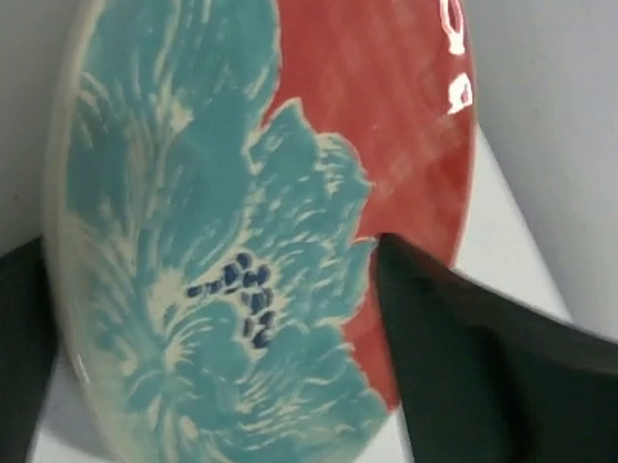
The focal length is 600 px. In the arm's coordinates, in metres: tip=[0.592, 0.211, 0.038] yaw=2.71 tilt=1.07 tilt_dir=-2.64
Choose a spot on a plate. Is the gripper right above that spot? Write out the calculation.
Plate: pixel (264, 108)
Spot straight below the gripper: (174, 234)
Offset right in the picture ≈ 0.040 m
Offset up in the picture ≈ 0.034 m
Picture right, in the arm's axes = (cos(yaw), sin(yaw)) = (cos(2.71), sin(2.71)) = (-0.908, 0.418)
Picture up, in the arm's axes = (-sin(yaw), cos(yaw)) = (-0.418, -0.908)
Move = offset right × picture right + offset up × picture up = 0.040 × (-0.908, 0.418) + 0.034 × (-0.418, -0.908) = (-0.051, -0.014) m
New position = tip + move = (0.592, 0.211) + (-0.051, -0.014) = (0.541, 0.197) m
Length of the move = √((-0.051)² + (-0.014)²) = 0.053 m
Lined up (within 0.02 m)? 0.053 ≥ 0.02, so no
